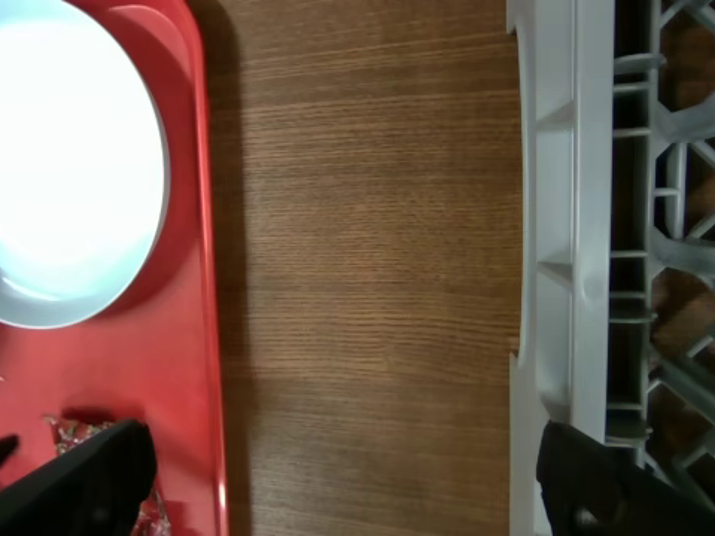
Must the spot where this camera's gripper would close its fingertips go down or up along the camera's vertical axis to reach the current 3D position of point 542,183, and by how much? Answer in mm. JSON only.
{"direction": "up", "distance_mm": 66}

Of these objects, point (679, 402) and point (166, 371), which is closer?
point (679, 402)

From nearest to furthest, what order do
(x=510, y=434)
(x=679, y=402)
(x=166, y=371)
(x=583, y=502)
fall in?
1. (x=583, y=502)
2. (x=679, y=402)
3. (x=510, y=434)
4. (x=166, y=371)

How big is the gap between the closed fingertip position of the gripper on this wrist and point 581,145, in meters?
0.103

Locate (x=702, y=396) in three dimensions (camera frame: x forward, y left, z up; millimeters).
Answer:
(201, -142, -53)

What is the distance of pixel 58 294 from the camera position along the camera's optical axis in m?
0.289

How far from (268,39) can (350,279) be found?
0.133 metres

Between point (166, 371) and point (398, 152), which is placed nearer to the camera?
point (398, 152)

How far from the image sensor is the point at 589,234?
0.138m

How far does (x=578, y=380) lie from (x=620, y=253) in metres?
0.094

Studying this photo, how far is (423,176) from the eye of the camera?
245 millimetres

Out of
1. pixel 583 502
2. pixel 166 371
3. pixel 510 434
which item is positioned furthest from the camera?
pixel 166 371

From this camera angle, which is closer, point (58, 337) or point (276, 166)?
point (276, 166)

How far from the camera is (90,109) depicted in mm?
270

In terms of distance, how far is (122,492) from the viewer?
0.082 meters

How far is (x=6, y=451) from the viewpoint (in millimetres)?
265

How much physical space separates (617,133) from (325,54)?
0.142 meters

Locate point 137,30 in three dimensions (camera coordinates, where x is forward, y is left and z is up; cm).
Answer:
(26.0, 12.1, 13.1)

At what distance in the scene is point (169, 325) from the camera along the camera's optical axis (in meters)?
0.284

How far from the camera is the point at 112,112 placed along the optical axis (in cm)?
26.7

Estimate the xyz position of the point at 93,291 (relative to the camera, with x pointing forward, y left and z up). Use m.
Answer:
(0.282, 0.157, -0.014)

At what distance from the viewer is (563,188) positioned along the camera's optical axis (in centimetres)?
17.2

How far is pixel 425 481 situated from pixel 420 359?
7.1 centimetres

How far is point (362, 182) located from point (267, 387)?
12.9 centimetres

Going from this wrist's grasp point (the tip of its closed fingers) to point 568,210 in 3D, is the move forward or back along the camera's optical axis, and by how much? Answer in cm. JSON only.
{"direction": "forward", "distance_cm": 7.5}

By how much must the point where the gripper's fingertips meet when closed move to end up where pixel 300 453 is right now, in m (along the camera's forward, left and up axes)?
(0.186, 0.030, -0.074)

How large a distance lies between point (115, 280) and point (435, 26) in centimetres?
22.1
